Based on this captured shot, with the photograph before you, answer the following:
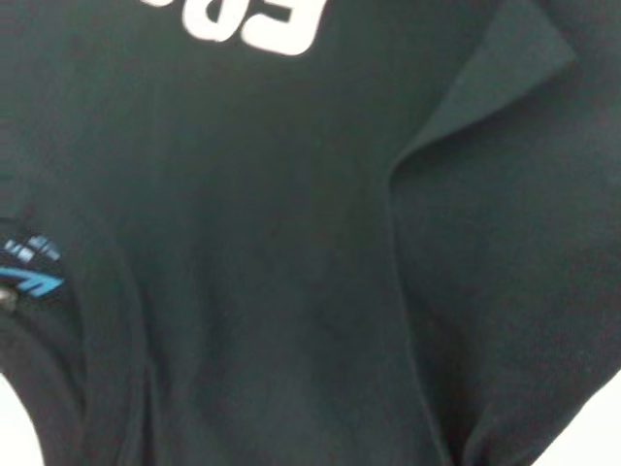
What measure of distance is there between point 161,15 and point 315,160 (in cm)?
10.8

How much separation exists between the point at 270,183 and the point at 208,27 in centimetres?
8.2

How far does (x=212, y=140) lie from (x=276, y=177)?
0.116ft

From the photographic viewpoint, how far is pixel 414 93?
0.253 meters

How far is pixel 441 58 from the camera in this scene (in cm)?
25.2

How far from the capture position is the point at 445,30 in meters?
0.252

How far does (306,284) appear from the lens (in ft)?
0.823

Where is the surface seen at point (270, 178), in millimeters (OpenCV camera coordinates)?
(-21, -25, 261)

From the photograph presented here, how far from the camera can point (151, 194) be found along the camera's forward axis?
272mm

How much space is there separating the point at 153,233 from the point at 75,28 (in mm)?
117

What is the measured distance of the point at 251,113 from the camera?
0.265 metres

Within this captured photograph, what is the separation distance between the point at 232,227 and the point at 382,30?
0.108 meters

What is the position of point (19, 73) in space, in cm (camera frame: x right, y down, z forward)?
(-15.0, -8.2, 30.1)

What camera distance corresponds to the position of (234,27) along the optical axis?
0.893ft

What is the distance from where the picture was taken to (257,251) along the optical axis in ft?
0.847

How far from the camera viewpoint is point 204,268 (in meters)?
0.262

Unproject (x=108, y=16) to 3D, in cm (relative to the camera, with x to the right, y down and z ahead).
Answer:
(-10.3, -10.8, 29.4)

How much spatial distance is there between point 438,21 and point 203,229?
0.136 m
